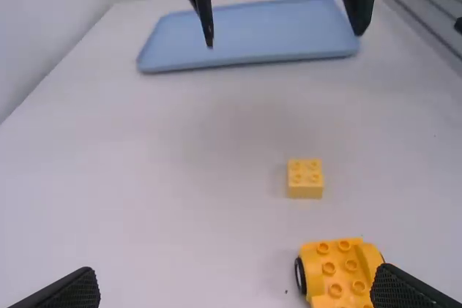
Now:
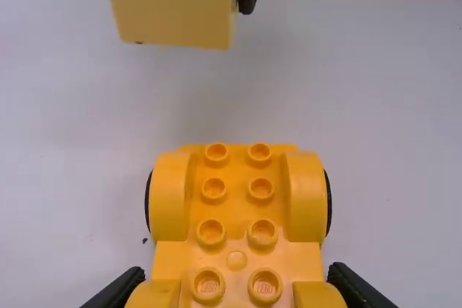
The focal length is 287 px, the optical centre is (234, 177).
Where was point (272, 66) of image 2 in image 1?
[327, 176]
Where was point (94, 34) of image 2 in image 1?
[208, 159]
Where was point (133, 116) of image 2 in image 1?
[256, 219]
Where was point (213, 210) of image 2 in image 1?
[330, 277]
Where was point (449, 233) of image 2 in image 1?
[447, 277]
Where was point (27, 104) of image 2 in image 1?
[190, 216]
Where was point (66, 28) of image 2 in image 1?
[189, 157]
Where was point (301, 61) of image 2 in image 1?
[344, 171]
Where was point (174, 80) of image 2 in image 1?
[271, 192]
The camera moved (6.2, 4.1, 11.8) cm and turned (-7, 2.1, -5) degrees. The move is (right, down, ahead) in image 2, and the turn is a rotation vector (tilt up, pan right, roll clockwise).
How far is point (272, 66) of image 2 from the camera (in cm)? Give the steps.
Same point in image 1: (327, 176)
Lens distortion: small
Without the rotation = (327, 176) rotated by (7, -2.1, 5) degrees = (317, 149)
Disparity in y = 149 - 66 = 83 px
Pixels from centre = 149 - 177 = -28 px
Depth = (focal length × move down - pixels from centre × move ahead) / disparity = (287 × 4.1 - (-28) × 11.8) / 83 = (1176.7 - (-330.4)) / 83 = 1507.1 / 83 = 18.2 cm
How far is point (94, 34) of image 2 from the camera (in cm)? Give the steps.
Same point in image 1: (208, 159)
Lens distortion: small
Without the rotation = (208, 159) rotated by (7, -2.1, 5) degrees = (200, 121)
Disparity in x = 200 - 94 = 106 px
Pixels from centre = 200 - 234 = -34 px
Depth = (focal length × move right - pixels from centre × move ahead) / disparity = (287 × 6.2 - (-34) × 11.8) / 106 = (1779.4 - (-401.2)) / 106 = 2180.6 / 106 = 20.6 cm
